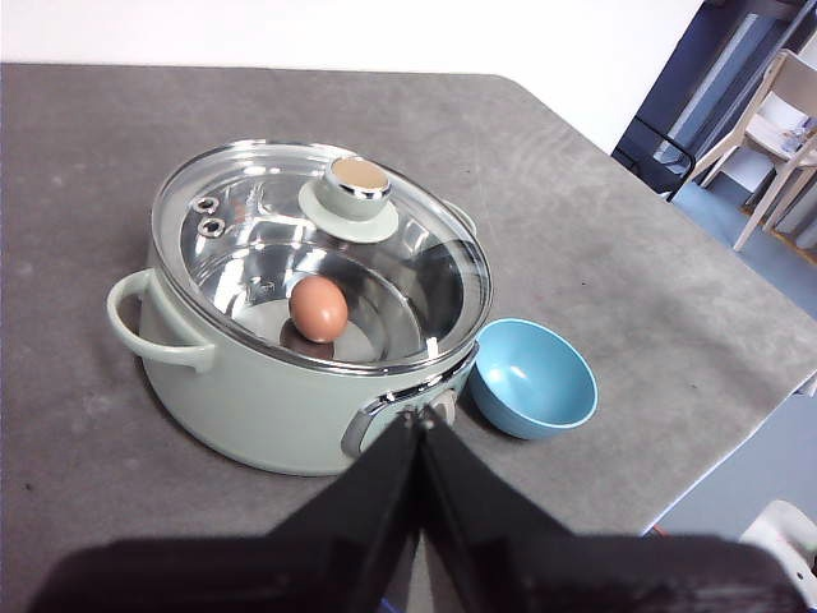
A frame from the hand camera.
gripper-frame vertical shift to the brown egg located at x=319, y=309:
81 millimeters down
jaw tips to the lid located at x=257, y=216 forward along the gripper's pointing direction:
338 millimeters
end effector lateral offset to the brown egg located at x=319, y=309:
74 millimeters left
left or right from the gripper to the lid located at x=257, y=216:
left
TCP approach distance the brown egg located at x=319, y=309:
290 millimeters
